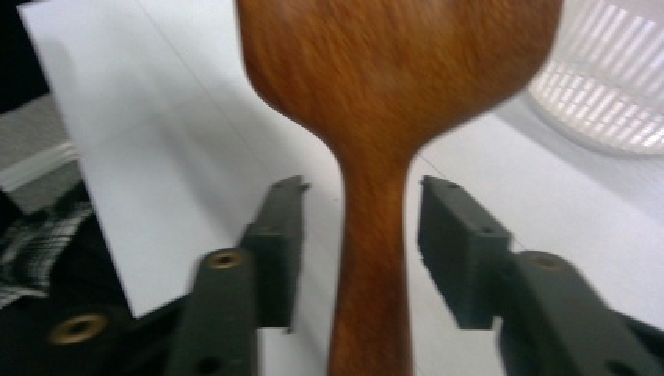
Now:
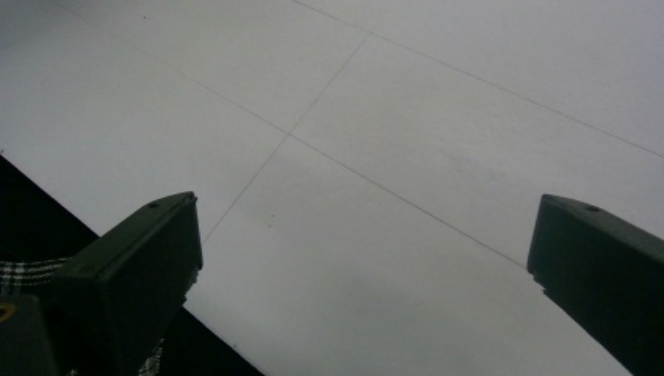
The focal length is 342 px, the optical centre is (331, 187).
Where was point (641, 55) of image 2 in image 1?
out of view
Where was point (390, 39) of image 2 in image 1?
out of view
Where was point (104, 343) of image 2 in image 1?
on the gripper
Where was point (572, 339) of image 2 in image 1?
out of view
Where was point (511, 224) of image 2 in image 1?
out of view
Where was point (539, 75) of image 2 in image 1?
out of view
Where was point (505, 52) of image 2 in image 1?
out of view
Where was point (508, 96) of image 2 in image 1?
out of view
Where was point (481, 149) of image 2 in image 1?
out of view
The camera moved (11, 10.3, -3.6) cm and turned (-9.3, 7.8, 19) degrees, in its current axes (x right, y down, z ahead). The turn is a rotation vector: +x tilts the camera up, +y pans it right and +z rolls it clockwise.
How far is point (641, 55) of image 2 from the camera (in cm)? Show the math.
Same point in image 1: out of view, so can't triangulate
Depth ~ 20.3 cm
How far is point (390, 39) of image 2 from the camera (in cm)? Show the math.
Same point in image 1: out of view, so can't triangulate
Depth ~ 22.5 cm
